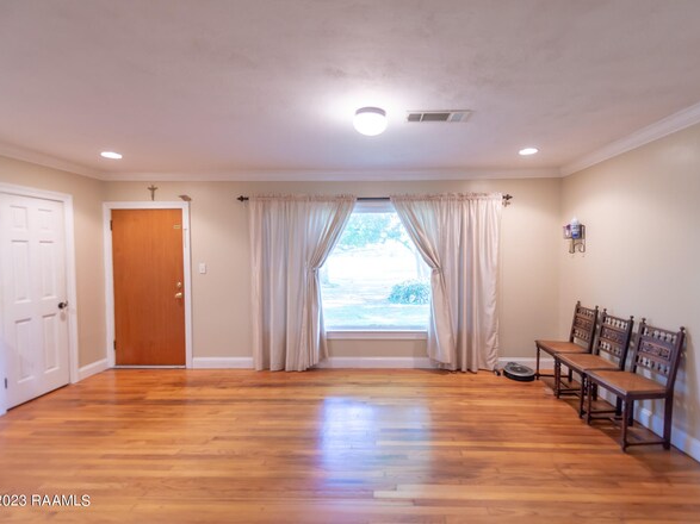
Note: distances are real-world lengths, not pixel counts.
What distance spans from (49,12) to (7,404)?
3.50m

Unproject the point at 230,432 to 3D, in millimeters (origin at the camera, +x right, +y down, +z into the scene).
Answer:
(-956, 1380, 2689)

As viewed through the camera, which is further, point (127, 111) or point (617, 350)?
point (617, 350)

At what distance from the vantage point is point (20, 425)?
2.88 meters

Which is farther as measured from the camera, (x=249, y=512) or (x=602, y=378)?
(x=602, y=378)

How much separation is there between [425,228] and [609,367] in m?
2.23

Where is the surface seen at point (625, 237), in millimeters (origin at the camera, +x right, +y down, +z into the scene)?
(2462, -219, 2831)

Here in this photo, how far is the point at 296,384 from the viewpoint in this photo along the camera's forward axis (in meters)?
3.66

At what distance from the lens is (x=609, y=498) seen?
1.87 m

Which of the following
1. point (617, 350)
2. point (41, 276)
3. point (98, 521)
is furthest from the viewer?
point (41, 276)

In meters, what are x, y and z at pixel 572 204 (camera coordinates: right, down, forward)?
(2.55, -0.66, 3.65)

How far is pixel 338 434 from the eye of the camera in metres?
2.62

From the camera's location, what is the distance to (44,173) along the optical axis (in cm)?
347

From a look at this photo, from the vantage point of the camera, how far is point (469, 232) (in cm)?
391

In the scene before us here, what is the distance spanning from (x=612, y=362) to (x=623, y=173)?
68.1 inches

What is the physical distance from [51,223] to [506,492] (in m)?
4.70

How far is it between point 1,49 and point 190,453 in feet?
8.44

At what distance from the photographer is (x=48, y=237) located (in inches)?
138

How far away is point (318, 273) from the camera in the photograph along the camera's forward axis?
409 cm

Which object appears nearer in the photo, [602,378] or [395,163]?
[602,378]

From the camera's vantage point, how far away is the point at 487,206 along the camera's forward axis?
3868 mm

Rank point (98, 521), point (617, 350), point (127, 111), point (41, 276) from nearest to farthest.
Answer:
point (98, 521) < point (127, 111) < point (617, 350) < point (41, 276)

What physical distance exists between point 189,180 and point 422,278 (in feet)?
10.4
